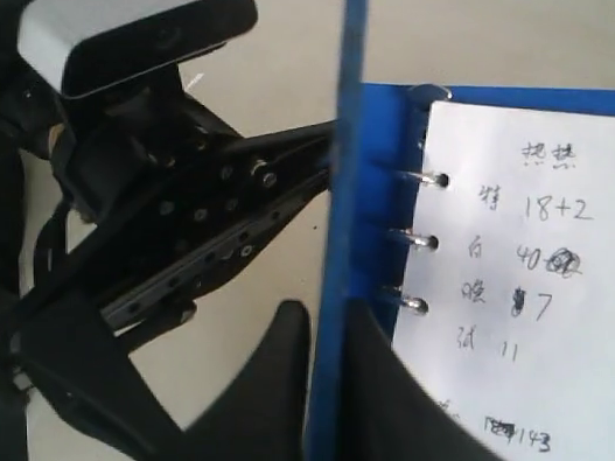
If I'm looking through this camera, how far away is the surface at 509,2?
It's about 37.8 cm away.
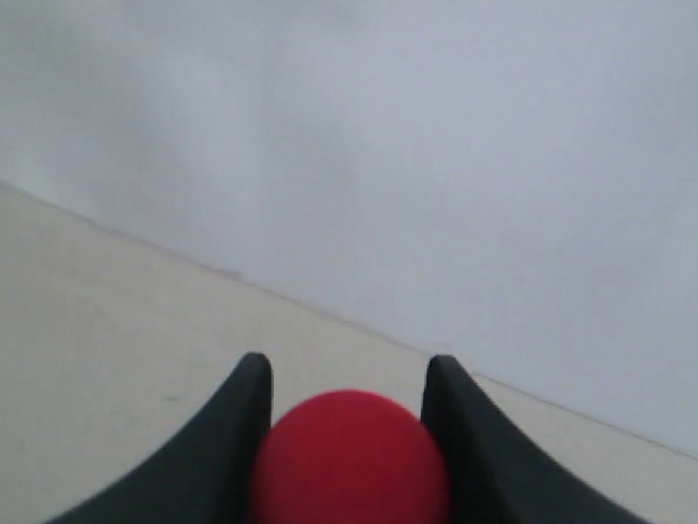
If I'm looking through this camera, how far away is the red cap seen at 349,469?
It's about 8.6 cm away.
